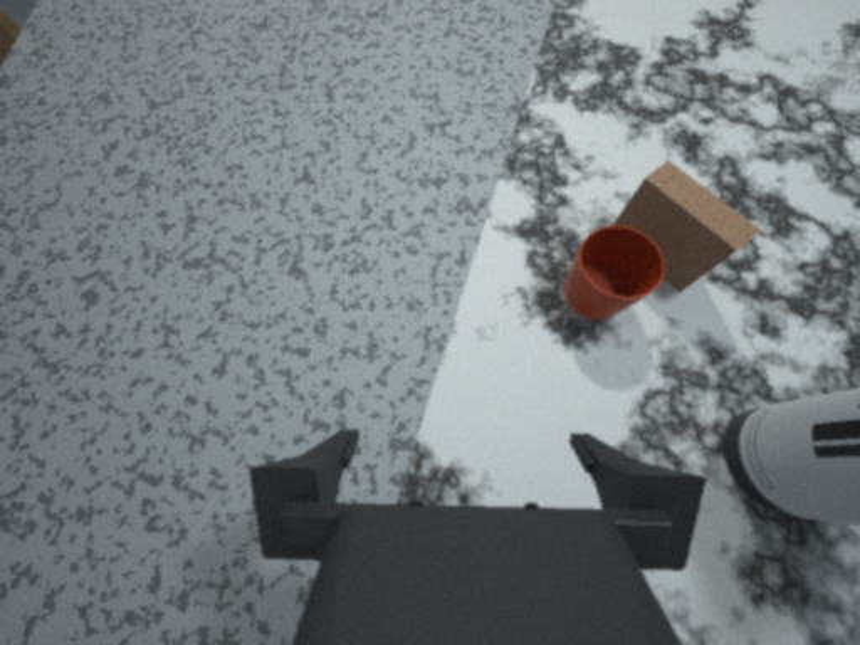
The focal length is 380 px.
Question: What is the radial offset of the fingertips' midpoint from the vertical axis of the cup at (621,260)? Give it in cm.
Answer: 15.1 cm

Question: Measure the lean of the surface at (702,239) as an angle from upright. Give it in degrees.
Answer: 0 deg

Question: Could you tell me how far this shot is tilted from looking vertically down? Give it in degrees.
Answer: 21 deg

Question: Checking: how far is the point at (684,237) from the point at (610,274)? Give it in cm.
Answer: 5.1 cm

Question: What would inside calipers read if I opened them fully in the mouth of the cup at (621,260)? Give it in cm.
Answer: 5.0 cm

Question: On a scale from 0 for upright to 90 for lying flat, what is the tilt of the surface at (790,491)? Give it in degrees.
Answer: 0 deg

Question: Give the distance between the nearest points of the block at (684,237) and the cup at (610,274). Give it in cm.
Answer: 2.3 cm

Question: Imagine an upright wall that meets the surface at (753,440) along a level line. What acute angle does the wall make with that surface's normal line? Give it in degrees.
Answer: 90 deg

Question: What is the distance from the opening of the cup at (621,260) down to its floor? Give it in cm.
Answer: 4.4 cm

